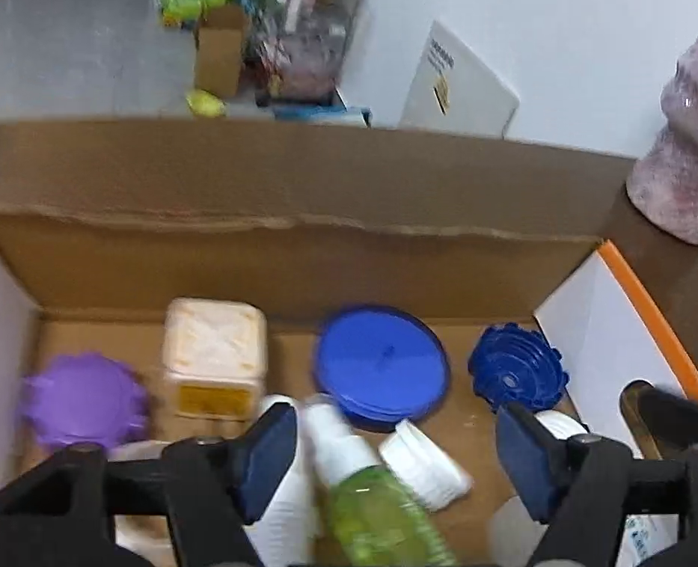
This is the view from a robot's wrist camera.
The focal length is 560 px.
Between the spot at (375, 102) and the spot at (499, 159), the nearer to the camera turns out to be the spot at (499, 159).
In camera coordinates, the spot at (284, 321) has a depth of 28.0cm.
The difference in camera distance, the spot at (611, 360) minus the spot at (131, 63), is -173.9cm.
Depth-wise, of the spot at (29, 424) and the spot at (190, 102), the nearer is the spot at (29, 424).
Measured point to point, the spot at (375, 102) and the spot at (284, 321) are 148.1cm apart.
